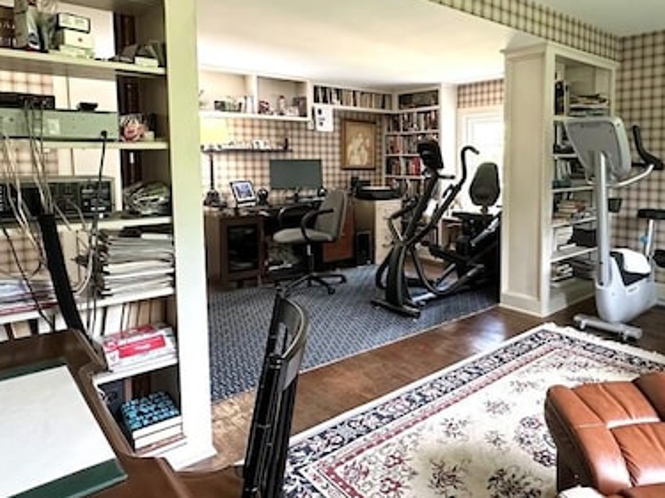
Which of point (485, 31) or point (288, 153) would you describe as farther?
point (288, 153)

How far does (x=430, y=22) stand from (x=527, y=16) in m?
0.72

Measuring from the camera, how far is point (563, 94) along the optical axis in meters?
3.76

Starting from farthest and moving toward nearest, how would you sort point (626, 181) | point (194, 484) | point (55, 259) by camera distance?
point (626, 181), point (55, 259), point (194, 484)

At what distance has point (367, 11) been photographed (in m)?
3.07

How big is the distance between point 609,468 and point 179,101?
75.3 inches

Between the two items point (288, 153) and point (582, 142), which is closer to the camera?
point (582, 142)

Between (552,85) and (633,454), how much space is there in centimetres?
292

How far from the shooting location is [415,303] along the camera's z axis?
13.1 feet

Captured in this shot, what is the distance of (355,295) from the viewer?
4552mm

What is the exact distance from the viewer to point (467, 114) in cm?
594

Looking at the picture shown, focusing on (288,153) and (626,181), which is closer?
(626,181)

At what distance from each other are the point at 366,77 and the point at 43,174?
4.26 metres

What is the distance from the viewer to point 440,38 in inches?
142

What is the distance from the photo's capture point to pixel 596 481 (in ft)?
4.23

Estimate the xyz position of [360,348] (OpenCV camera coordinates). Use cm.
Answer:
(21, 64, 329)

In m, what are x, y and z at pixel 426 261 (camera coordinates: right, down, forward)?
(1.15, 0.14, 5.79)

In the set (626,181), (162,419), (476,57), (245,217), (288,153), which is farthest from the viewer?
(288,153)

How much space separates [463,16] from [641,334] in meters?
2.40

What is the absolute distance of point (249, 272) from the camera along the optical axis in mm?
5179

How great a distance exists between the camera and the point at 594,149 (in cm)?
312

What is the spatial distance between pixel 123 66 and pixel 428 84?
187 inches

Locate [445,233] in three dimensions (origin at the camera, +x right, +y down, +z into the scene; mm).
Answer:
(1387, -202, 5767)
